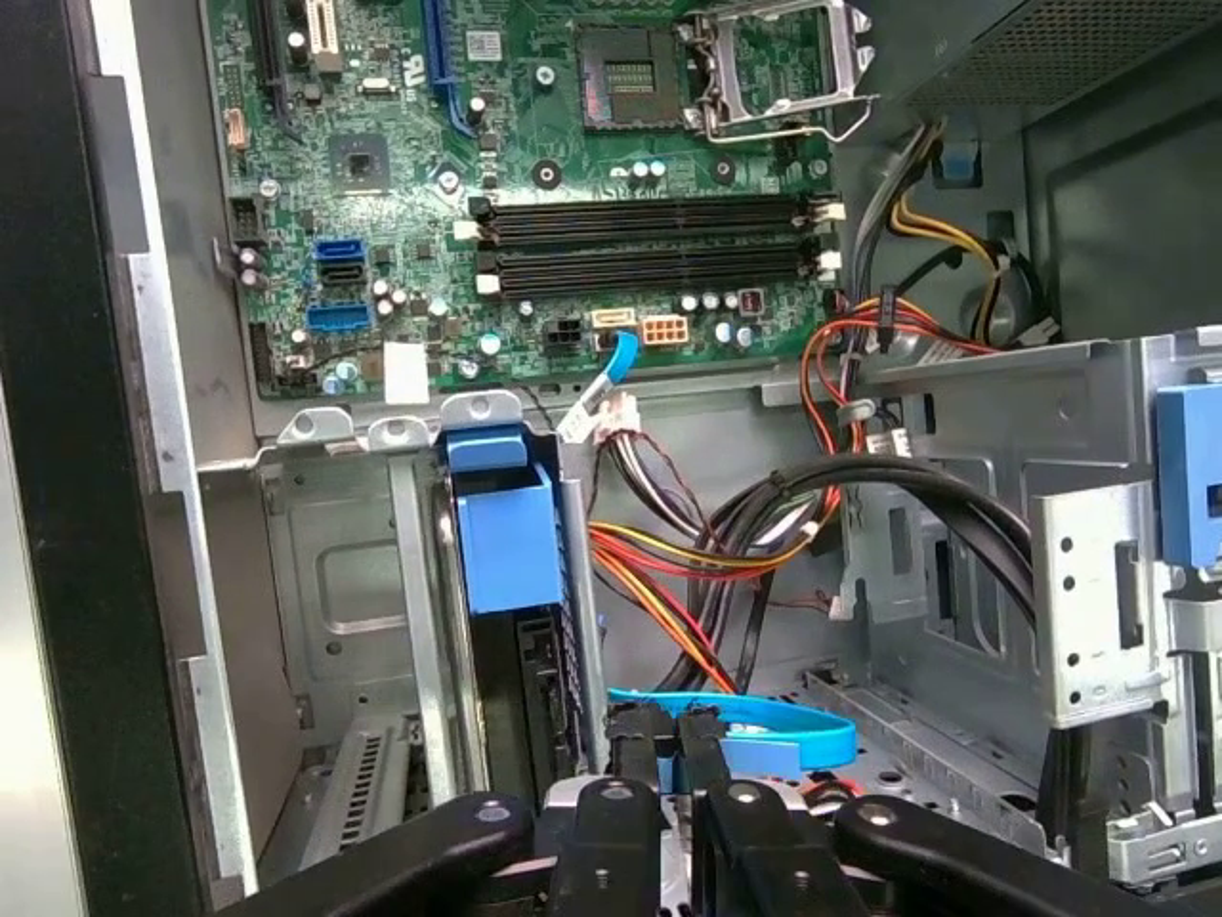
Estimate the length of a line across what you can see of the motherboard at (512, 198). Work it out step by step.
Actual size ≈ 23.8 cm
Edges: (228, 198), (835, 198)
Size in the image = 835 - 228 = 607 px
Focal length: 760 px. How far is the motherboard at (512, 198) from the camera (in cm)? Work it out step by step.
Depth = focal length * actual size / size in the image = 760 * 23.8 / 607 = 29.8 cm
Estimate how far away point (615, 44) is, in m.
0.304
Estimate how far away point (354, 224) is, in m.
0.286
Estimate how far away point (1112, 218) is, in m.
0.316
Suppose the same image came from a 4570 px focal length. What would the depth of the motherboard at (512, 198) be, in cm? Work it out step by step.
Depth = focal length * actual size / size in the image = 4570 * 23.8 / 607 = 179.2 cm
